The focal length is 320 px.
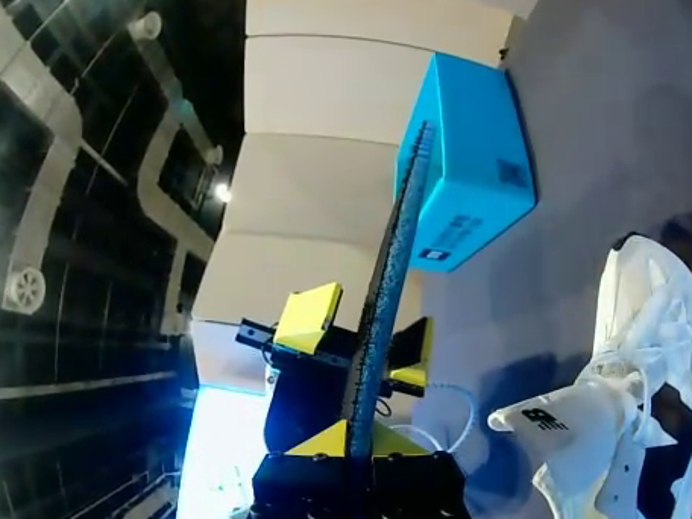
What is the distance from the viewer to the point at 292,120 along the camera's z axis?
227.5 centimetres

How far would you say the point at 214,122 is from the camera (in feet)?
16.745

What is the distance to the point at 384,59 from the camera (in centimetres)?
190.0

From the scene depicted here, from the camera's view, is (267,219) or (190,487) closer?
(190,487)

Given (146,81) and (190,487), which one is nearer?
(190,487)

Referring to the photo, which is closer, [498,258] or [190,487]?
[498,258]

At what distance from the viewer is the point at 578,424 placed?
106mm

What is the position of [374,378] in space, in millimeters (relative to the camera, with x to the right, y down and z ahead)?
(9, 38, 98)

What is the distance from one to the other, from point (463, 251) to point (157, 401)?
248.01 inches

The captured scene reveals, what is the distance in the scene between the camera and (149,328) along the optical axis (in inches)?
186.72

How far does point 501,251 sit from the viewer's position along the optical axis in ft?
1.554

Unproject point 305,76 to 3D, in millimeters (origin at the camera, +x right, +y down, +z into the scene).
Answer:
(-293, -1315, 2001)

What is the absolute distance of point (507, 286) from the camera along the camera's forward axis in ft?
1.448

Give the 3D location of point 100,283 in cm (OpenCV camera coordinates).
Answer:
(-355.7, 18.9, 362.7)

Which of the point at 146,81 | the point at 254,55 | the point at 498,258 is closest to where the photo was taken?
the point at 498,258

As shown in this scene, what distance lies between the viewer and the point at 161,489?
4.420 meters

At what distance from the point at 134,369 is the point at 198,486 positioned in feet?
13.609

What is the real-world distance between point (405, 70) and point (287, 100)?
2.856 ft

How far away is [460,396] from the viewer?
53.4 centimetres

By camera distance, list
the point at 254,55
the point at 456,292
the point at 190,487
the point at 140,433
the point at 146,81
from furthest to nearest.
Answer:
the point at 140,433 → the point at 146,81 → the point at 254,55 → the point at 190,487 → the point at 456,292

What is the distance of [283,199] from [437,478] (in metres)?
2.217

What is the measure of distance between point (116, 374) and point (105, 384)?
281 mm

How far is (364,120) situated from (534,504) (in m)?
2.436
